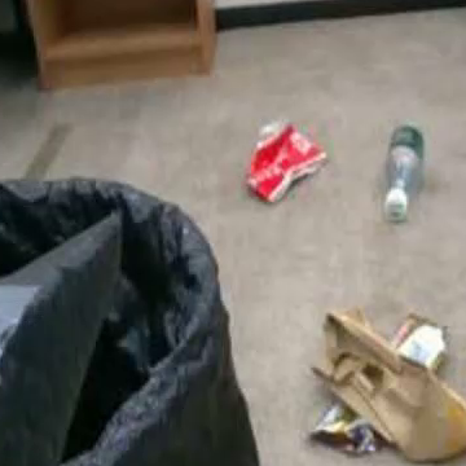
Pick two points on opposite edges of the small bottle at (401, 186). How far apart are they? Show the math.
Physical span ~ 14.3 cm
Edges: (398, 221), (409, 126)
Span in pixels = sqrt((409 - 398)**2 + (221 - 126)**2) = 96 px
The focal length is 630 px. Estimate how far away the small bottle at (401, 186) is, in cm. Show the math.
Distance = focal length * physical span / span in pixels = 630 * 14.3 / 96 = 93.8 cm
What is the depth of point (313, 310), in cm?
81.2
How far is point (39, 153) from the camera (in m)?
1.23
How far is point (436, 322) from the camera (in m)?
0.78
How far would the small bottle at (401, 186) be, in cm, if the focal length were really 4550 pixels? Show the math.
Distance = focal length * physical span / span in pixels = 4550 * 14.3 / 96 = 677.8 cm
